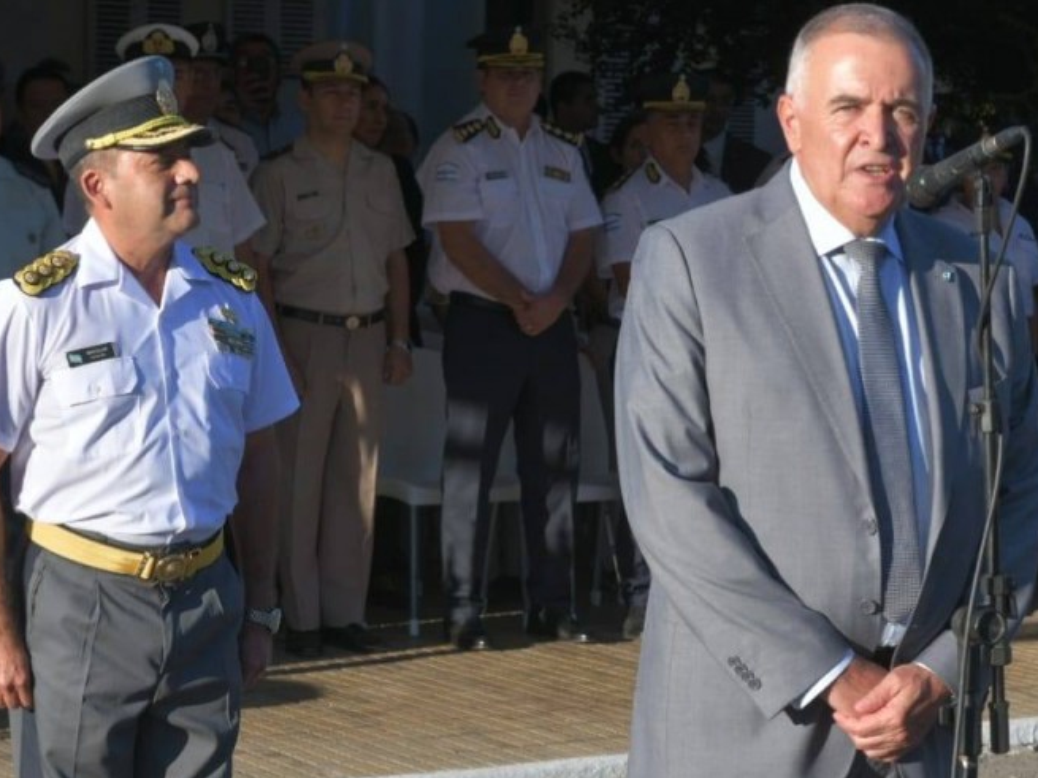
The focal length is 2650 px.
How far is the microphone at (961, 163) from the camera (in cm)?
394.1
